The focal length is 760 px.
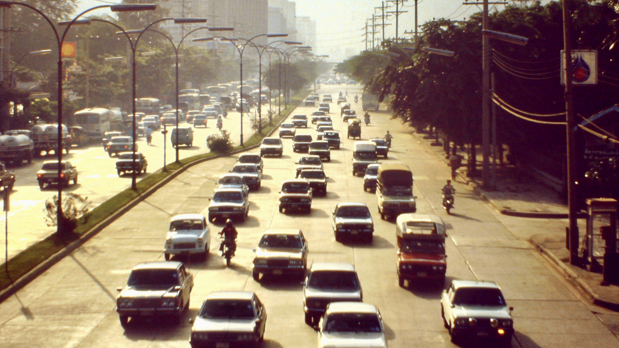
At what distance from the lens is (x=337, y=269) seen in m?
20.8

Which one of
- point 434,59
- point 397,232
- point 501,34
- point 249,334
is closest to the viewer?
point 249,334

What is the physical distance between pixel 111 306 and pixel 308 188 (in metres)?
17.0

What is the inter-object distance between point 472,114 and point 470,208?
11596 millimetres

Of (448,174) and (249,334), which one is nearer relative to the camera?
(249,334)

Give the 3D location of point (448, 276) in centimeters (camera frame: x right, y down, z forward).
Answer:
(479, 353, 2615)

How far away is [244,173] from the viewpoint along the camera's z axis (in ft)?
148

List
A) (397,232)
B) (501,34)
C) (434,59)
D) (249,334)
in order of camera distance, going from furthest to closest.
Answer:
(434,59), (501,34), (397,232), (249,334)

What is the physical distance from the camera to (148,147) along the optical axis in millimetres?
73855

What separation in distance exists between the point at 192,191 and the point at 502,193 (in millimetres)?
18291

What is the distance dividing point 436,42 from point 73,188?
26009 mm

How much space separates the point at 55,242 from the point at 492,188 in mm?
26196

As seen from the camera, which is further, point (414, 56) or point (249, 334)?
point (414, 56)

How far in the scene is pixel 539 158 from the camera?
5328 centimetres

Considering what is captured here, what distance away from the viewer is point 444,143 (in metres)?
64.9

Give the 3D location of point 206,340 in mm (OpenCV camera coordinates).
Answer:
(-2290, 3724, 16991)

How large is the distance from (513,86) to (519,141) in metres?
4.04

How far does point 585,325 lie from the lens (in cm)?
2102

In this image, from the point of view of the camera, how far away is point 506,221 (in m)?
36.9

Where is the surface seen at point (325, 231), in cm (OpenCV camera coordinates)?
(71, 254, 3338)

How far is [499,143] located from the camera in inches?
2119

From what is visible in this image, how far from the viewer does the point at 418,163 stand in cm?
5963

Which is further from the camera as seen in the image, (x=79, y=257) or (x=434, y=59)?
(x=434, y=59)
